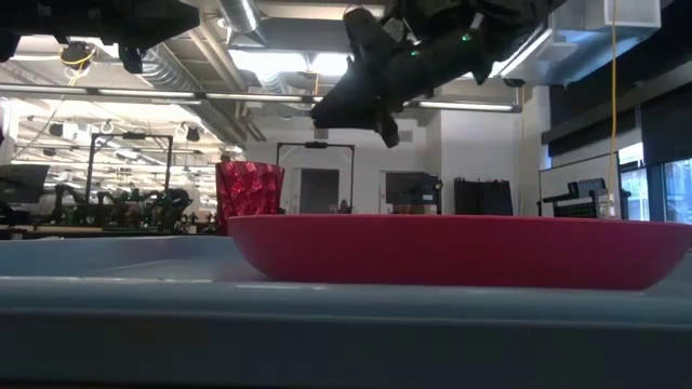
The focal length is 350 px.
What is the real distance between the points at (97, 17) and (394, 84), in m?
0.317
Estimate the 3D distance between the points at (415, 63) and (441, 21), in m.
0.068
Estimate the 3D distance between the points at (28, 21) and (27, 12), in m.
0.009
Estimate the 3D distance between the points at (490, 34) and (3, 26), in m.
0.508
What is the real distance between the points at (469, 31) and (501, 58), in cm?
6.8
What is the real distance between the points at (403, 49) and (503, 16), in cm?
11.0
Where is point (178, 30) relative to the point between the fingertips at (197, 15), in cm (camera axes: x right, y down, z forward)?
-2.2, 1.8, 0.0
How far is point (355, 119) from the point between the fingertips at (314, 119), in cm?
5.0
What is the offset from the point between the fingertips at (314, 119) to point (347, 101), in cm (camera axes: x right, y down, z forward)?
4.0, -1.4, -3.2
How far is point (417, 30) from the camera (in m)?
0.435
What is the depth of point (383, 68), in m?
0.361
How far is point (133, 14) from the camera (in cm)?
36.5
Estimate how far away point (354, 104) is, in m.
0.399
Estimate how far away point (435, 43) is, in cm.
40.0
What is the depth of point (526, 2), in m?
0.382
